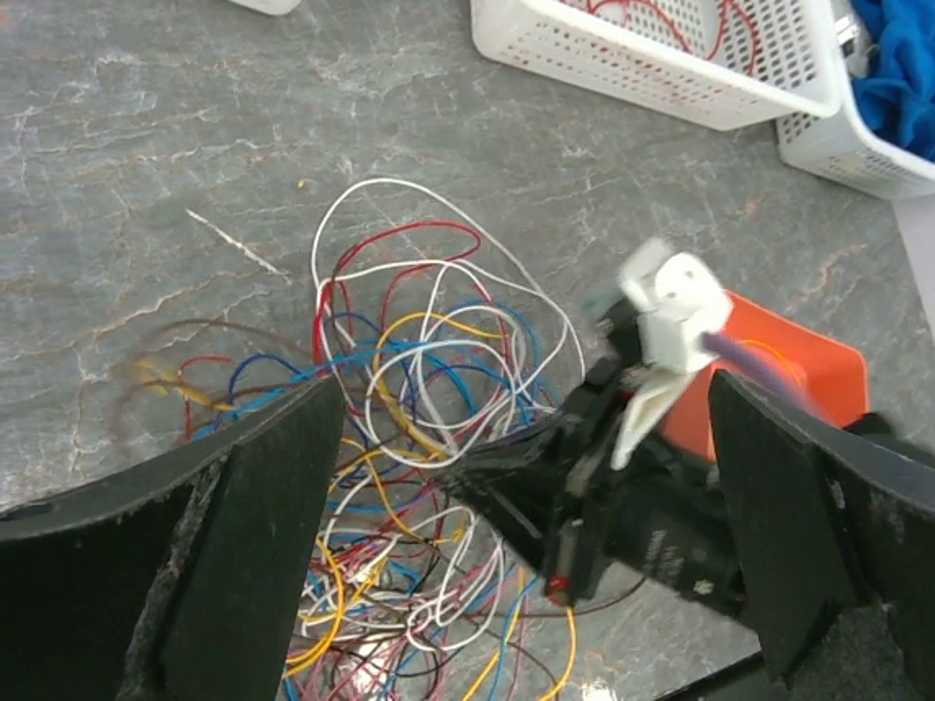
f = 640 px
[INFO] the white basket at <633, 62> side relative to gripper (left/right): right
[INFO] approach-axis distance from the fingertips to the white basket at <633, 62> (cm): 36.4
